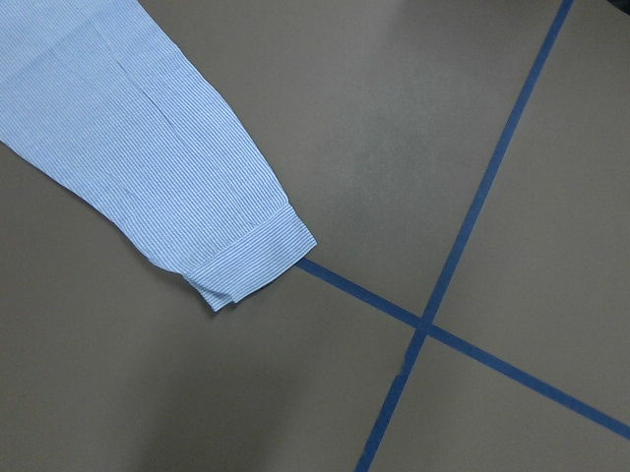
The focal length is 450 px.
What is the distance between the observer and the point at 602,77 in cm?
45.6

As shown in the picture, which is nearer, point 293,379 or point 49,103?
point 293,379

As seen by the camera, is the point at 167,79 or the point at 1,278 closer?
the point at 1,278

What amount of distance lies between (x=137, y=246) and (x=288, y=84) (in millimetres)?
199

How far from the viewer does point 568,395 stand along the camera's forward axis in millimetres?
374

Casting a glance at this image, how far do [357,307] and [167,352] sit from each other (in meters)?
0.155

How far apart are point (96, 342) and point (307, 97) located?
0.899ft

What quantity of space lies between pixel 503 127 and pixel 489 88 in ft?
0.136

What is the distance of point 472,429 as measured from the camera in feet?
1.184

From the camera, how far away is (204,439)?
1.119 feet

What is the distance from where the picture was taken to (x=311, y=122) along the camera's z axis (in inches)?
16.33

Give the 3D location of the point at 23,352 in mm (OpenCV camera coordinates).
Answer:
(-223, 90, 345)

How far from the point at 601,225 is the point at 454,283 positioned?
15.4 cm

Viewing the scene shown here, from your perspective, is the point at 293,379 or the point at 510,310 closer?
the point at 293,379

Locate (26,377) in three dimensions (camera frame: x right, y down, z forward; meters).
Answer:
(-0.218, 0.107, 0.341)

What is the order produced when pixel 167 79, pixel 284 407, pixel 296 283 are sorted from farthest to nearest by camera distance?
pixel 167 79 → pixel 296 283 → pixel 284 407

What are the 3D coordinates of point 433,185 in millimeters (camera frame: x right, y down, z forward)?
(106, -44, 410)

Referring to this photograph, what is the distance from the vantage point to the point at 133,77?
403 millimetres

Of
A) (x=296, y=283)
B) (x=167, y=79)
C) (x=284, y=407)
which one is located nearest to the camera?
(x=284, y=407)

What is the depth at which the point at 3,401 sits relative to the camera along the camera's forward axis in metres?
0.335

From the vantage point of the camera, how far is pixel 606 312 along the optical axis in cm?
39.5

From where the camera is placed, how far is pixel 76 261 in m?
0.365

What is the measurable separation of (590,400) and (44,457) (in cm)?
42.7
